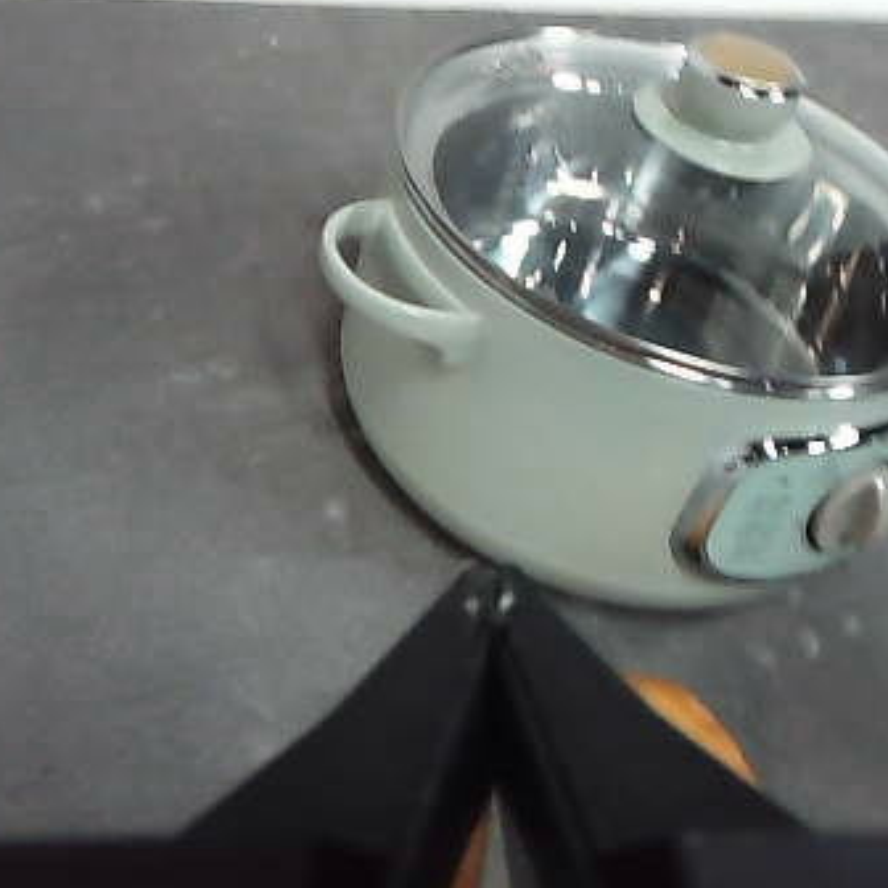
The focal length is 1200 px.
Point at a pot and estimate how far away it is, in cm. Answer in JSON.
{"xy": [709, 381], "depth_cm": 37.7}
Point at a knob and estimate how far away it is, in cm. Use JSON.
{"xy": [854, 514], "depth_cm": 41.2}
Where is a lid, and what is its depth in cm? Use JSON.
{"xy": [662, 196], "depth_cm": 46.4}
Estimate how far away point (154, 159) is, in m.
0.632
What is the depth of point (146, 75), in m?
0.691
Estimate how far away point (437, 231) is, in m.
0.409
